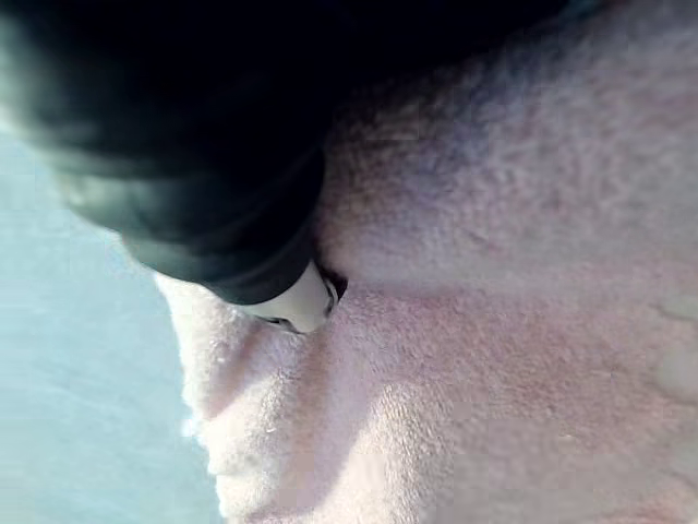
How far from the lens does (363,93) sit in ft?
0.334

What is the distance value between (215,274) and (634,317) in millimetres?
153

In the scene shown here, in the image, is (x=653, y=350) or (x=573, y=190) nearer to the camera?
(x=573, y=190)

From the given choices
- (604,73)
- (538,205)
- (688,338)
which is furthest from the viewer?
(688,338)

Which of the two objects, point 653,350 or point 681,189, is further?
point 653,350

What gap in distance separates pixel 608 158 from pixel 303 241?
89mm

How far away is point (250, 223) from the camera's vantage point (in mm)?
78

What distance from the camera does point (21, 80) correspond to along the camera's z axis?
0.041 meters

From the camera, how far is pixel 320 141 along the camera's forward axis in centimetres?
8.9

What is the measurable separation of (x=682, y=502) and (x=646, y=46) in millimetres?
208

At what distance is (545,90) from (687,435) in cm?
17.0

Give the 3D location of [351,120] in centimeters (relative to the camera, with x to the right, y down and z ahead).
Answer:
(0.4, -4.9, 10.6)

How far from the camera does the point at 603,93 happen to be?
0.274ft

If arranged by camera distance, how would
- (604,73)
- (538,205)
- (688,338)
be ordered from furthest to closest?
(688,338) > (538,205) > (604,73)

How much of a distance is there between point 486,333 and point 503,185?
0.052m

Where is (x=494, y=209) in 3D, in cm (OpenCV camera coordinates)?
(5.0, -2.1, 10.6)

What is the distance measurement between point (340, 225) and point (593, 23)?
8.2 cm

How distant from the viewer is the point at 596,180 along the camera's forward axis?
95 mm

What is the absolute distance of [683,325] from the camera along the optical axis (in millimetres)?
123

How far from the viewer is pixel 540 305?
0.123 meters

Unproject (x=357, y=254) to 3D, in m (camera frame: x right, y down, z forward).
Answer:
(0.006, -0.007, 0.115)

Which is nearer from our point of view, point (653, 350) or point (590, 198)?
point (590, 198)

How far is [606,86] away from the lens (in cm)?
8.2
